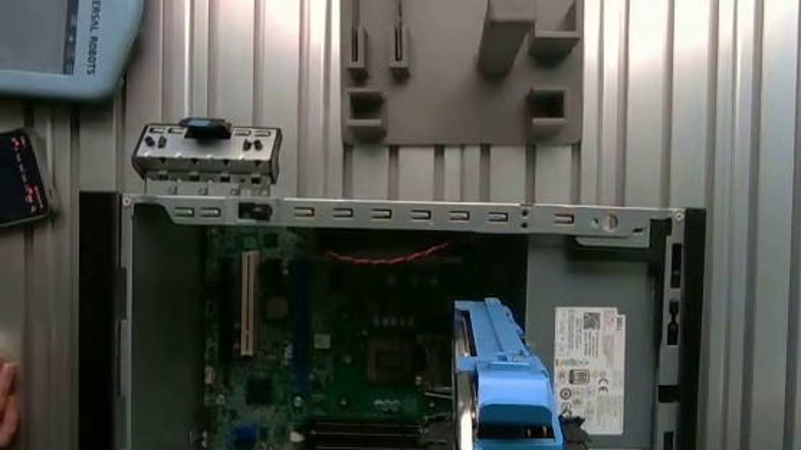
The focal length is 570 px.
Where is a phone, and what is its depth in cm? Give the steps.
Pixel: (26, 194)
Edge pixels: (27, 130), (27, 222)
Size in the image = 222 - 130 = 92 px
Real size ≈ 7.8 cm
Depth = focal length × real size / size in the image = 570 × 7.8 / 92 = 48.3 cm
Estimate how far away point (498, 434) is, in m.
0.138
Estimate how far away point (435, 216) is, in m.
0.322
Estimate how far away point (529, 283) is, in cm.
33.9
